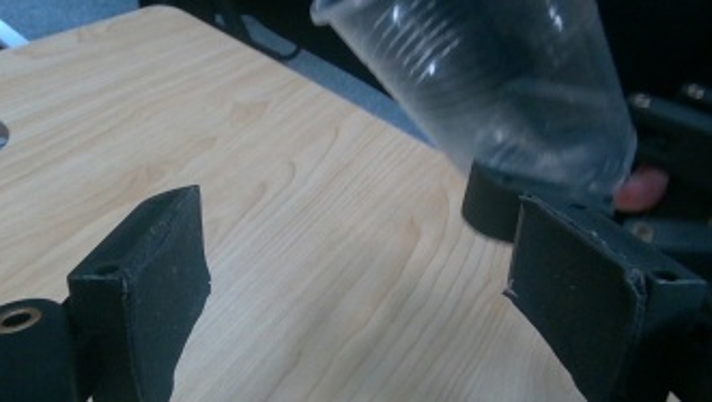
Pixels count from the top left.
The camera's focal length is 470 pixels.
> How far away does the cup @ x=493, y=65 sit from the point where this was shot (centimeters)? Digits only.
12.6
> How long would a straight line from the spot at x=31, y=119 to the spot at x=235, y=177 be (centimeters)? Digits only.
15.1
